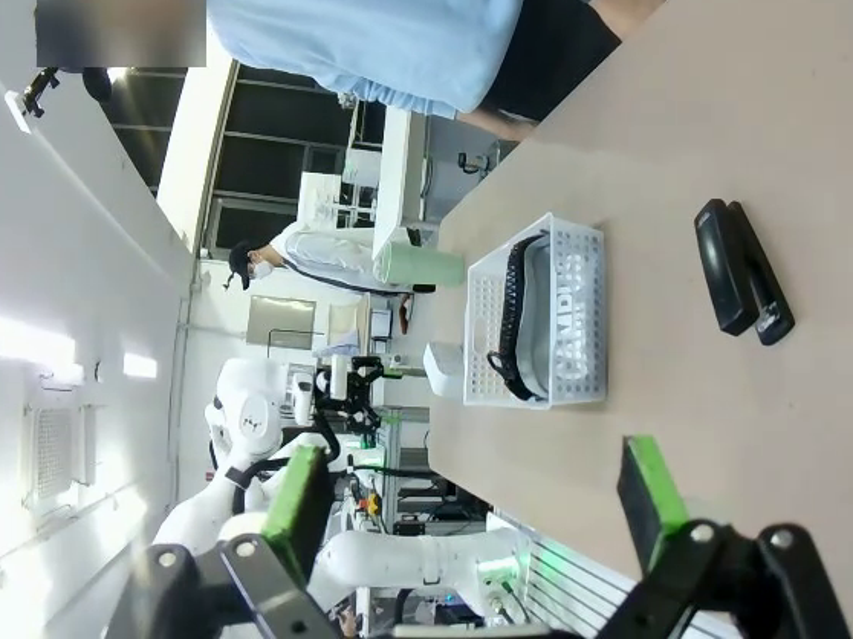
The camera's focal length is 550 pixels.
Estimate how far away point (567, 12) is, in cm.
73.2
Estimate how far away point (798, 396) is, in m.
0.328
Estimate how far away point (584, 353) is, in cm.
57.8
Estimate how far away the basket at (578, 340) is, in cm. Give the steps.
Actual size ≈ 21.2 cm
Edge pixels: (535, 223), (535, 408)
Size in pixels = 408 - 223 = 185 px
Depth = focal length · actual size / size in pixels = 550 · 21.2 / 185 = 63.0 cm
